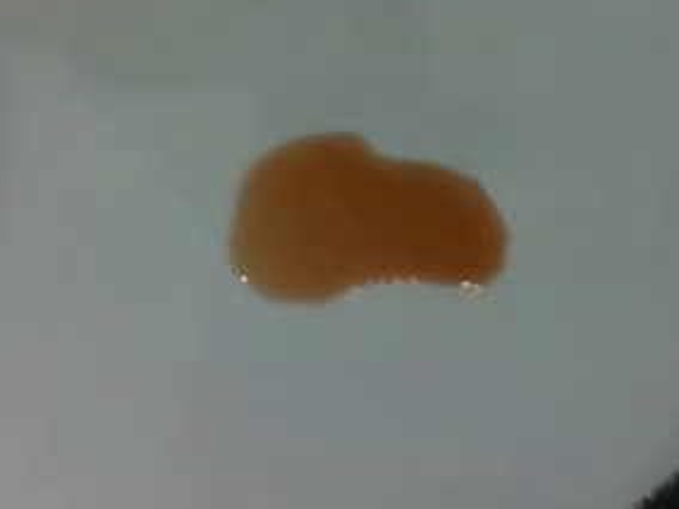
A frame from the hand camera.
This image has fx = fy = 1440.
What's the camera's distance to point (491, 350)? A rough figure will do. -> approx. 10in
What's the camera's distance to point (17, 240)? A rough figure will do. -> approx. 12in
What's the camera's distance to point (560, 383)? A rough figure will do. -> approx. 10in
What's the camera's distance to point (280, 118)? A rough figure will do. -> approx. 12in
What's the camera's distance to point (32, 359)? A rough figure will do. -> approx. 11in
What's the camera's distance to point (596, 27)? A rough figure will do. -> approx. 11in
